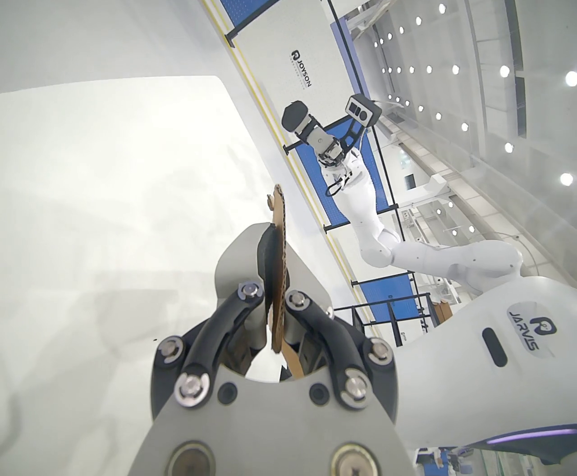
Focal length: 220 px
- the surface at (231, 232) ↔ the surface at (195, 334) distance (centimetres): 37.9
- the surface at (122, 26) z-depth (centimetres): 108.8
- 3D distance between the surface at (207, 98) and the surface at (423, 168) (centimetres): 668.5
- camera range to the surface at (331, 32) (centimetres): 217.1
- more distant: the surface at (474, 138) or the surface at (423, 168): surface at (423, 168)
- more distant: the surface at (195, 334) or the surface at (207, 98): surface at (207, 98)
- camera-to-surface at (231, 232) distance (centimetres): 44.8
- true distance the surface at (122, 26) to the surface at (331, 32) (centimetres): 208.3
